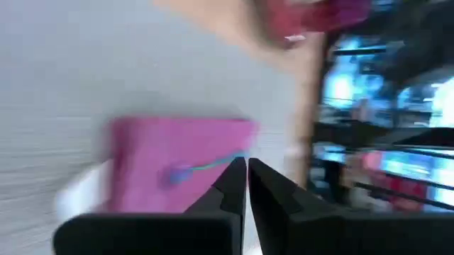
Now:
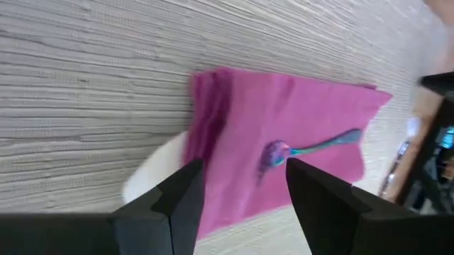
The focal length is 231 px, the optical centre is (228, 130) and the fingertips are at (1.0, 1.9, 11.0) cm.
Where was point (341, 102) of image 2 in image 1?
[220, 133]
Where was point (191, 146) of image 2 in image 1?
[115, 173]
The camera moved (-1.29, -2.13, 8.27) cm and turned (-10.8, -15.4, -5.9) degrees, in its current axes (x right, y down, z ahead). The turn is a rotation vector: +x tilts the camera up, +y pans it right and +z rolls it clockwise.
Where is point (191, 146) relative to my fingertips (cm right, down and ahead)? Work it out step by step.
In image 1: (115, 173)
Lens distortion: small
With the camera's turn undone = (115, 173) rotated by (10.8, 15.4, 5.9) degrees = (184, 119)
Disparity in y = 119 - 146 = -27 px
Pixels from centre = 119 - 130 = -11 px
Depth = (focal length * move down - pixels from centre * move ahead) / disparity = (231 * (-2.13) - (-11) * 8.27) / (-27) = (-492.03 - (-90.97)) / (-27) = -401.06 / (-27) = 14.9 cm
Right of the camera = (x - centre x) * depth / focal length = (191 - 228) * 14.9 / 231 = -2.4 cm
Down from the camera = (y - centre y) * depth / focal length = (146 - 130) * 14.9 / 231 = 1.0 cm
From the fingertips = (right, down, depth) - fingertips = (-2.4, 1.0, 14.9) - (1.0, 1.9, 11.0) = (-3.4, -0.9, 3.9) cm
Would closing now pinch that exact spot? no
